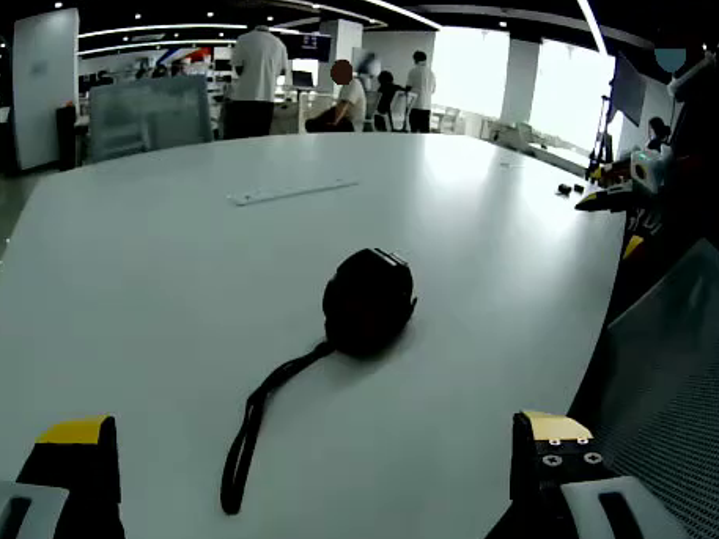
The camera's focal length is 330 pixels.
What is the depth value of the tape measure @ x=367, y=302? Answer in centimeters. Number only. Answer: 28.1
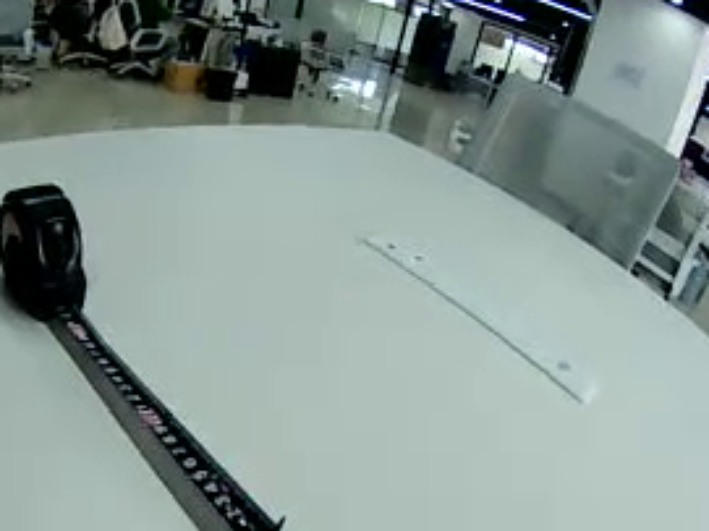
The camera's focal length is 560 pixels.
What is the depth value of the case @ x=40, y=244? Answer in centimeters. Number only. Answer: 33.5
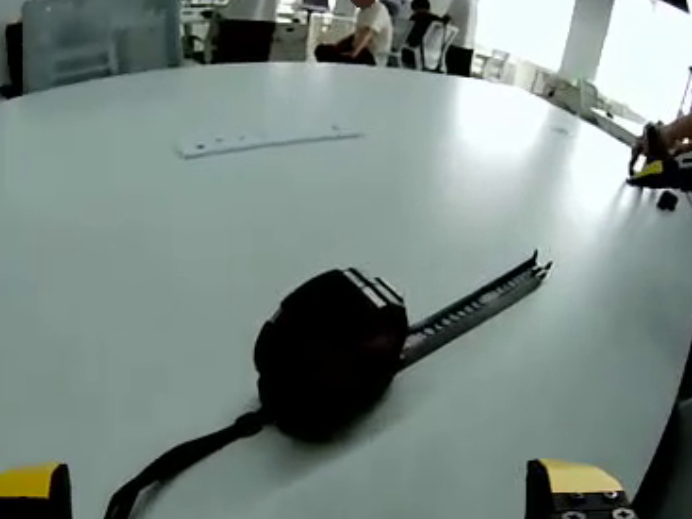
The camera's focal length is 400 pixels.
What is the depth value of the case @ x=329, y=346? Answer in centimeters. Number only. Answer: 19.0
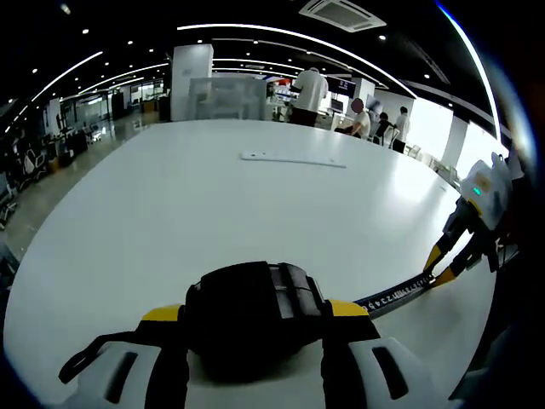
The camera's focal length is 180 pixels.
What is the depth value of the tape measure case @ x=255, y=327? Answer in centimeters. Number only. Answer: 6.4
